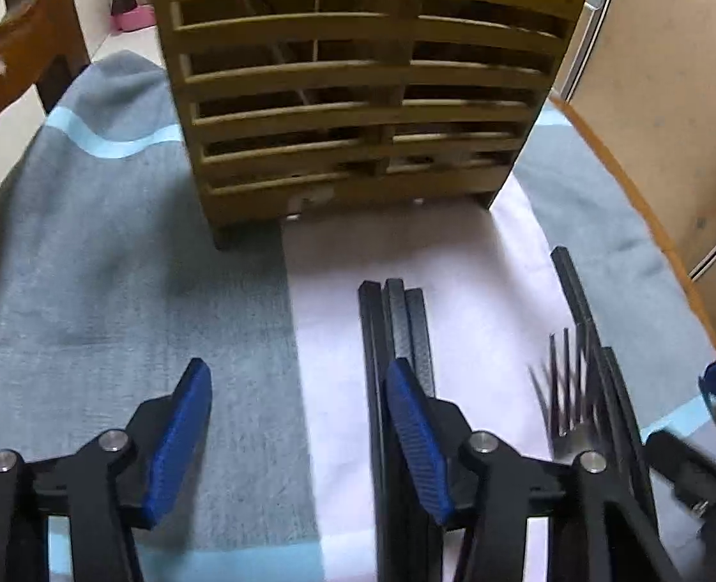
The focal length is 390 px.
camera range to the striped cloth seen at (92, 276): 139 mm
nearest pick (pixel (20, 206), the slatted wooden utensil holder seen at (361, 84)): the slatted wooden utensil holder seen at (361, 84)
the striped cloth seen at (92, 276) ↔ the slatted wooden utensil holder seen at (361, 84) distance: 132 mm
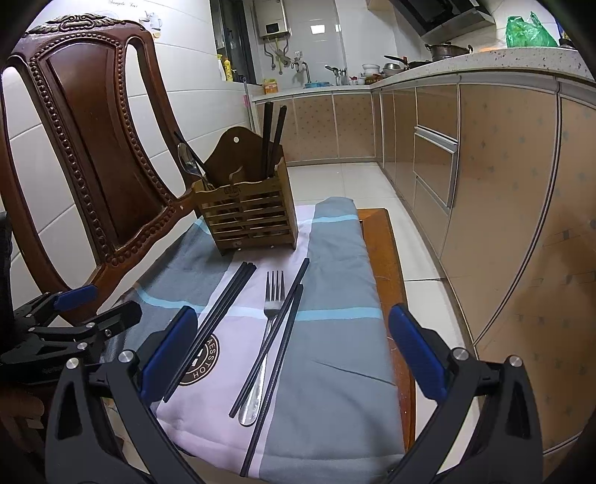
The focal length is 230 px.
camera range to the fork seen at (269, 328): 252 mm
nearest pick (pixel (335, 47), pixel (244, 226)): pixel (244, 226)
the fork seen at (269, 328) ↔ pixel (281, 102) distance: 2231 mm
